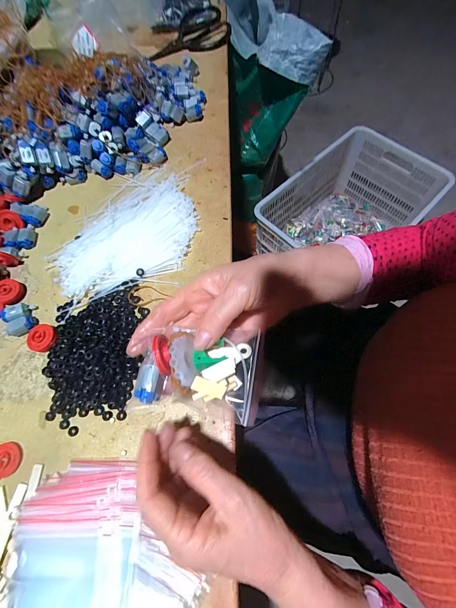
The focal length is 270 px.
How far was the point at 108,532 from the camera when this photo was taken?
24.8 cm

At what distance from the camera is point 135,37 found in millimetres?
555

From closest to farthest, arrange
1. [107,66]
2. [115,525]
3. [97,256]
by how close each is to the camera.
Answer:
[115,525] < [97,256] < [107,66]

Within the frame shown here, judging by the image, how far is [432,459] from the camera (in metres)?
0.194

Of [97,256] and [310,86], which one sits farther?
[310,86]

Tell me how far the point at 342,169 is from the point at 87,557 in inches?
52.95

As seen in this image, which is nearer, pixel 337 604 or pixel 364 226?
pixel 337 604

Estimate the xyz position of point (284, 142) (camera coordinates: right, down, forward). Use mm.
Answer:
(290, -815, 1388)

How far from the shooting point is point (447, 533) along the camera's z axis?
17.5 centimetres

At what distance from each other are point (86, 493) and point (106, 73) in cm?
54.1

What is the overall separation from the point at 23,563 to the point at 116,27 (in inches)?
31.46

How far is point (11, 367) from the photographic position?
326 millimetres

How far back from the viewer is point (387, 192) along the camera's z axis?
1118mm

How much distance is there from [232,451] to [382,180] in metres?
1.233

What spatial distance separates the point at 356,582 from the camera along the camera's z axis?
22.2 cm

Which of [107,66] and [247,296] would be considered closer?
[247,296]

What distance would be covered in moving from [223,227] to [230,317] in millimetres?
200

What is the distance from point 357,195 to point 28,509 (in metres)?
1.394

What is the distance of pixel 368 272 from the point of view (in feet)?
0.930

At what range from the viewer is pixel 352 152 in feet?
3.559

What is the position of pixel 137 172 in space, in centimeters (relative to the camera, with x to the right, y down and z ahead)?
(-13.7, -20.1, 42.7)

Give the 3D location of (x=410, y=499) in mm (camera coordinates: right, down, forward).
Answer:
(137, 147, 200)

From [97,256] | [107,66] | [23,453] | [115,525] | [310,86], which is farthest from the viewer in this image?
[310,86]
